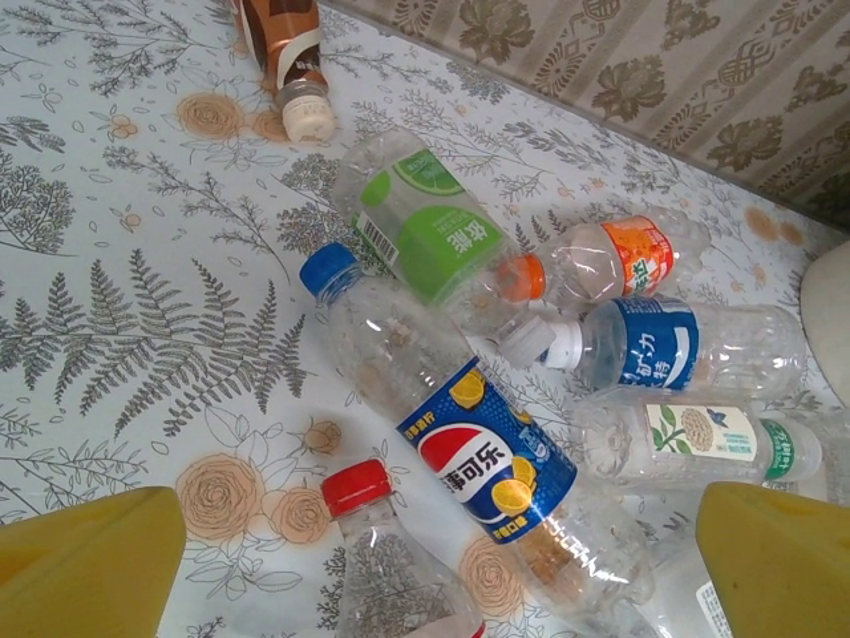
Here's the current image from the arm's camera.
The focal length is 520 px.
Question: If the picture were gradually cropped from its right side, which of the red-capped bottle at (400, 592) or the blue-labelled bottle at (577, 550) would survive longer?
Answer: The red-capped bottle

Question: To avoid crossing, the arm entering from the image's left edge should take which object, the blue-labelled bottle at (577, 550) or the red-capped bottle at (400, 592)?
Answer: The red-capped bottle

